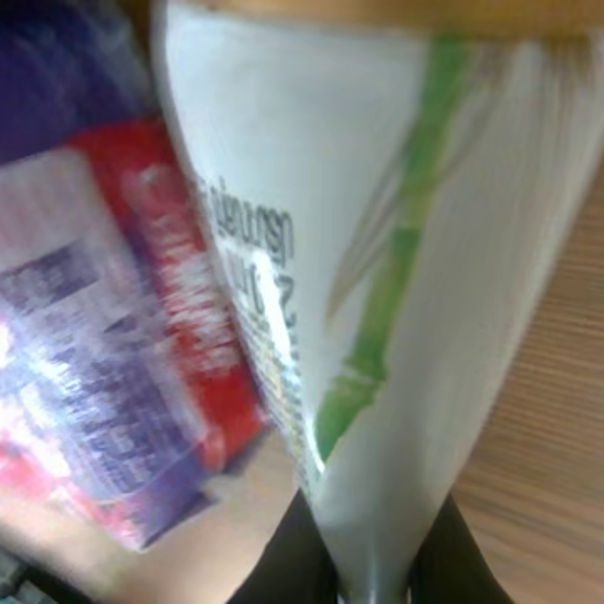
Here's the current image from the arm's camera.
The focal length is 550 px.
Would pushing the packet at (390, 252) to the left, as seen from the camera, move it toward the purple-red pack at (20, 319)?
a: no b: yes
Answer:
b: yes
Someone directly behind the camera, looking where it looks, wants to face the purple-red pack at (20, 319). Should they turn right or left?
a: right b: left
Answer:
b: left
